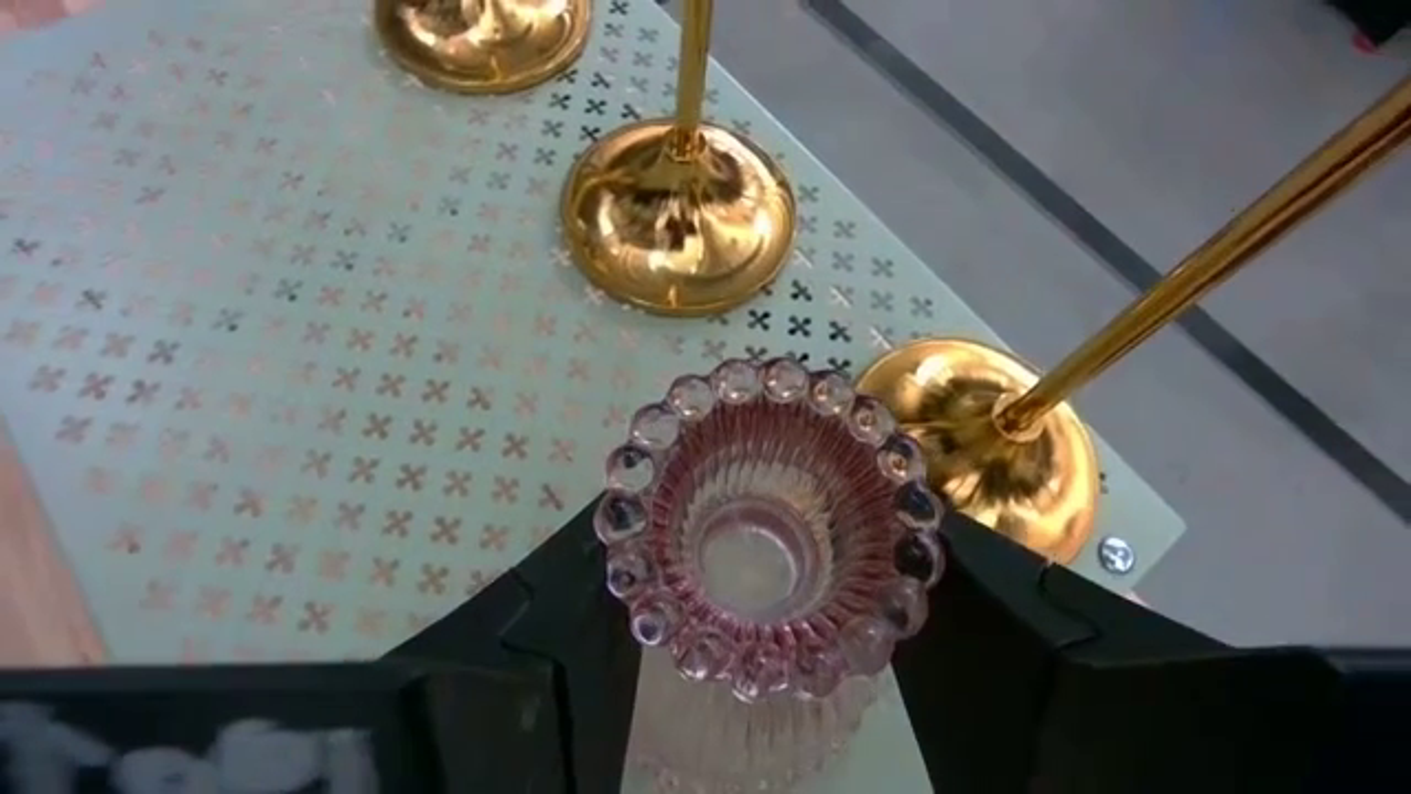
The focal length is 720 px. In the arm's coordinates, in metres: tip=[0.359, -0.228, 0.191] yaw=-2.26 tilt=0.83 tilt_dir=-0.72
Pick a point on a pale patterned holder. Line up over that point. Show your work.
Pale patterned holder: at (805, 462)
Spot straight below the gripper: (770, 515)
Offset right in the image: about -0.001 m
Offset up in the image: about -0.003 m
Image right, in the arm's axes = (cos(yaw), sin(yaw)) = (cos(-2.26), sin(-2.26)) = (-0.636, -0.772)
Image up, in the arm's axes = (-sin(yaw), cos(yaw)) = (0.772, -0.636)
Move = offset right * image right + offset up * image up = -0.001 * (-0.636, -0.772) + (-0.003) * (0.772, -0.636) = (-0.002, 0.003) m
New position = tip + move = (0.359, -0.228) + (-0.002, 0.003) = (0.357, -0.225) m
Length of the move = sqrt((-0.002)^2 + 0.003^2) = 0.004 m
Lined up to begin with (within 0.02 m)? 0.004 < 0.02, so yes
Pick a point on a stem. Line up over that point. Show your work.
Stem: at (1370, 140)
Spot straight below the gripper: (770, 515)
Offset right in the image: about 0.064 m
Offset up in the image: about 0.031 m
Image right, in the arm's axes = (cos(yaw), sin(yaw)) = (cos(-2.26), sin(-2.26)) = (-0.636, -0.772)
Image up, in the arm's axes = (-sin(yaw), cos(yaw)) = (0.772, -0.636)
Move = offset right * image right + offset up * image up = 0.064 * (-0.636, -0.772) + 0.031 * (0.772, -0.636) = (-0.017, -0.069) m
New position = tip + move = (0.359, -0.228) + (-0.017, -0.069) = (0.342, -0.297) m
Length of the move = sqrt((-0.017)^2 + (-0.069)^2) = 0.071 m
Lined up to begin with (within 0.02 m)? 0.071 >= 0.02, so no
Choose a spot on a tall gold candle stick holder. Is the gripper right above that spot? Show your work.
Tall gold candle stick holder: at (477, 45)
Spot straight below the gripper: (770, 515)
Offset right in the image: about -0.079 m
Offset up in the image: about 0.158 m
Image right, in the arm's axes = (cos(yaw), sin(yaw)) = (cos(-2.26), sin(-2.26)) = (-0.636, -0.772)
Image up, in the arm's axes = (-sin(yaw), cos(yaw)) = (0.772, -0.636)
Move = offset right * image right + offset up * image up = -0.079 * (-0.636, -0.772) + 0.158 * (0.772, -0.636) = (0.172, -0.040) m
New position = tip + move = (0.359, -0.228) + (0.172, -0.040) = (0.531, -0.268) m
Length of the move = sqrt(0.172^2 + (-0.040)^2) = 0.177 m
Lined up (within 0.02 m)? 0.177 >= 0.02, so no
